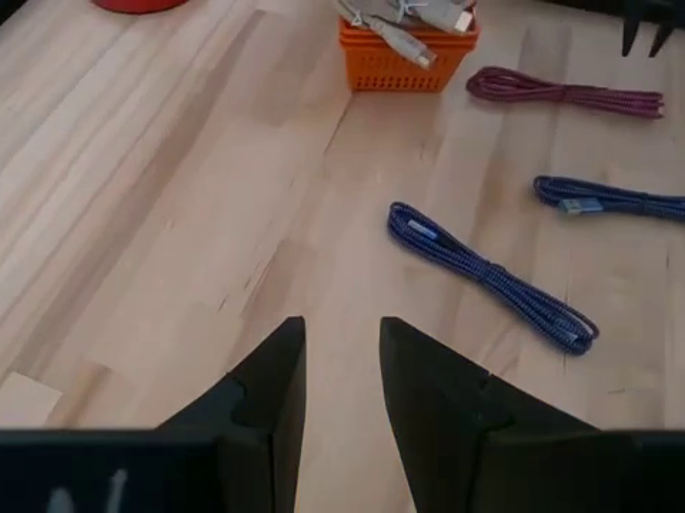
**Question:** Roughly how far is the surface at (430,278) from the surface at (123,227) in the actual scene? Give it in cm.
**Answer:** 24 centimeters

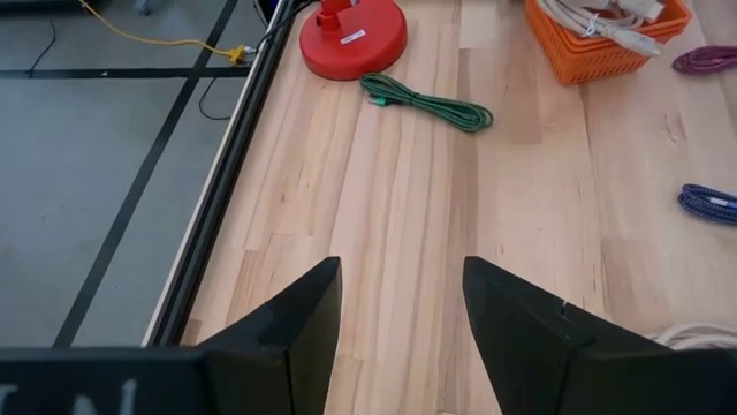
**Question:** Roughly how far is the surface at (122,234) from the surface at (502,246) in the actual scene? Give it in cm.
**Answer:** 162 centimeters

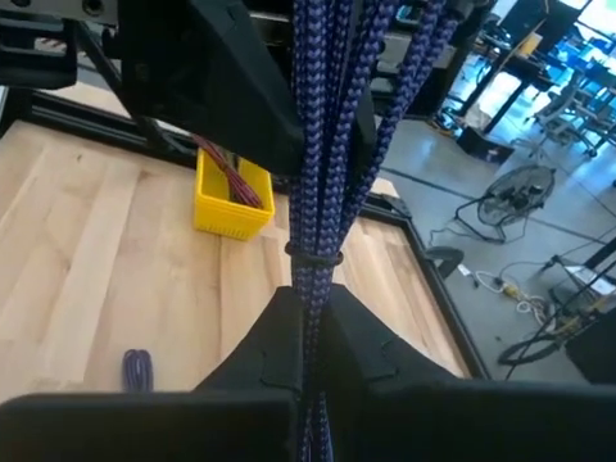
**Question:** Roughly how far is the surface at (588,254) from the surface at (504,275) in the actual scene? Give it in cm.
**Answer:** 134 centimeters

